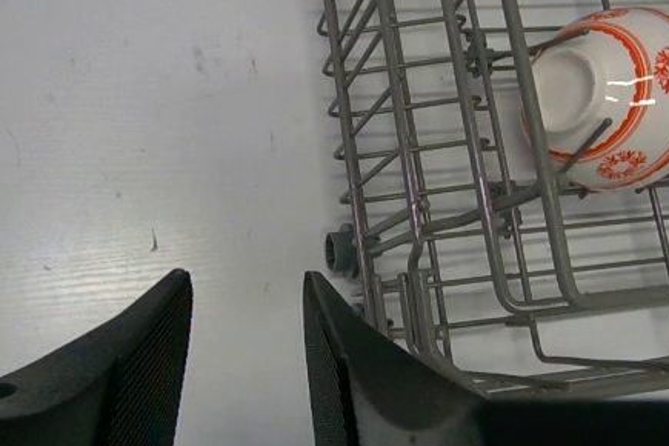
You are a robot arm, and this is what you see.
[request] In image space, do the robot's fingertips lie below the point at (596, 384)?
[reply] No
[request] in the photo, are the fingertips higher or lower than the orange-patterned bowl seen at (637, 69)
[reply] Lower
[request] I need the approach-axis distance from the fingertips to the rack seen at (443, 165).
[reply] Approx. 21.0 cm
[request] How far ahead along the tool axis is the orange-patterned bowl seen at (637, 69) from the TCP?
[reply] Approx. 18.8 cm
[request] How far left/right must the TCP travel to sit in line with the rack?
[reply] Right by 12.4 cm
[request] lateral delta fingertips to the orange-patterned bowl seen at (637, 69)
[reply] Right by 20.5 cm
